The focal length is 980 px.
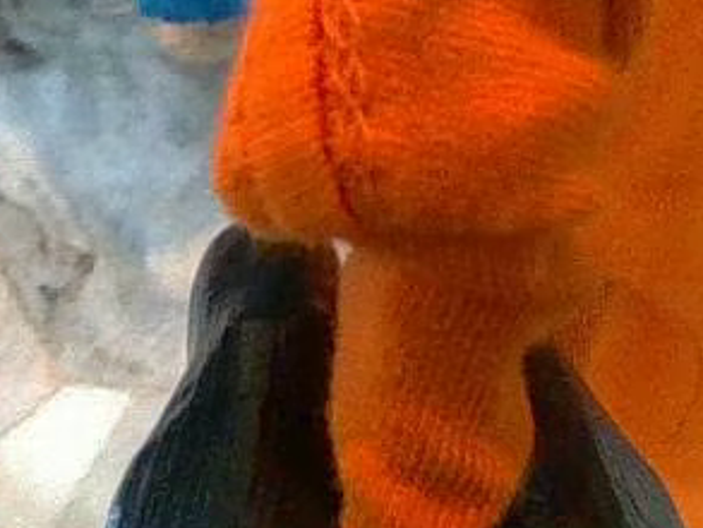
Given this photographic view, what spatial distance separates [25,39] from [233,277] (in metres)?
1.068

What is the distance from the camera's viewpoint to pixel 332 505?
0.205 feet

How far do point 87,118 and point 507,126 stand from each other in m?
0.984

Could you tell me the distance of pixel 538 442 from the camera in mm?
63

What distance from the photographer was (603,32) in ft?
0.202

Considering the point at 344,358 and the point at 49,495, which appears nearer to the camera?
the point at 344,358

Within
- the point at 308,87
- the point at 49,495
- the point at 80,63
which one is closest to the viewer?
the point at 308,87

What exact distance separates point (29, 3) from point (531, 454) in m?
1.121

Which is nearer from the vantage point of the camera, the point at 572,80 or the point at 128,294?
the point at 572,80

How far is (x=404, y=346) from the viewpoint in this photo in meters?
0.059

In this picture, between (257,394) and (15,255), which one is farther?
(15,255)

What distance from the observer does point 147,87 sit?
38.82 inches

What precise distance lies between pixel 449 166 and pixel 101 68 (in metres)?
1.015

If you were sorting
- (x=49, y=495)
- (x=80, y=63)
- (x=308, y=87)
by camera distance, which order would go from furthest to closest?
1. (x=80, y=63)
2. (x=49, y=495)
3. (x=308, y=87)

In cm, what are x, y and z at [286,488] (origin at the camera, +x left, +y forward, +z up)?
(0.4, 6.0, -1.4)

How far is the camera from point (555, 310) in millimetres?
63

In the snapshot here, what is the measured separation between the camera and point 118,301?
2.930ft

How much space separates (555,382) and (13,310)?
0.912 meters

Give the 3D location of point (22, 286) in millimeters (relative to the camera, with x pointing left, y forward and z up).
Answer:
(320, 922, -22)

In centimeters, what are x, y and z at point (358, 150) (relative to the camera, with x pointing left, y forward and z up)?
(0.0, 5.5, 0.7)

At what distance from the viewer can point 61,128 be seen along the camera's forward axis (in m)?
0.991

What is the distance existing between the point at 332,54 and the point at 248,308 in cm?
2.3

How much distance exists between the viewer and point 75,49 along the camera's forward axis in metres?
1.030
